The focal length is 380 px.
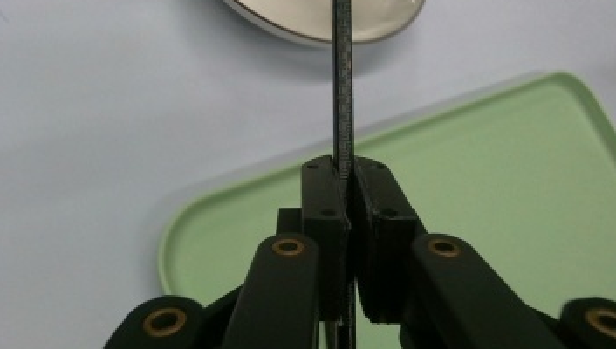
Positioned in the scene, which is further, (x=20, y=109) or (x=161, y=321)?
(x=20, y=109)

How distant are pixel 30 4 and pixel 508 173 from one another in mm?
324

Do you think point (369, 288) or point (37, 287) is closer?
point (369, 288)

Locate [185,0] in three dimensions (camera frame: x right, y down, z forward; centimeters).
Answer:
(-7.7, -10.9, 23.9)

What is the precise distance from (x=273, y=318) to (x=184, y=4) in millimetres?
234

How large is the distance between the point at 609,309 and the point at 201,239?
16.8cm

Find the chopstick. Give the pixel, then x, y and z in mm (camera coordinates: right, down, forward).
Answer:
(339,79), at (8, -24, 98)

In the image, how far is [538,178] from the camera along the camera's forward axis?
11.51 inches

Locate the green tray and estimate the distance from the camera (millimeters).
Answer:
(499, 191), 275 millimeters

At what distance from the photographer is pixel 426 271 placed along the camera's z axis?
68 mm

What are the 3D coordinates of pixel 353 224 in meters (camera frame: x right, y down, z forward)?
(0.011, 0.012, 0.094)

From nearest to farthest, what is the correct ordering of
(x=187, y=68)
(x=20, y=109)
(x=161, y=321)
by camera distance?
1. (x=161, y=321)
2. (x=20, y=109)
3. (x=187, y=68)

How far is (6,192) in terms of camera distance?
17.4 centimetres

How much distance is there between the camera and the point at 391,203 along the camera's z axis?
3.35 inches

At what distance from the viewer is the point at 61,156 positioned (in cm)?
18.7

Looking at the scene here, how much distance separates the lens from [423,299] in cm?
6.8

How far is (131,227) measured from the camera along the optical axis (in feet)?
0.613

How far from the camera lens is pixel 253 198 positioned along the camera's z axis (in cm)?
20.9

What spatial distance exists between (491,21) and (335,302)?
1.120ft
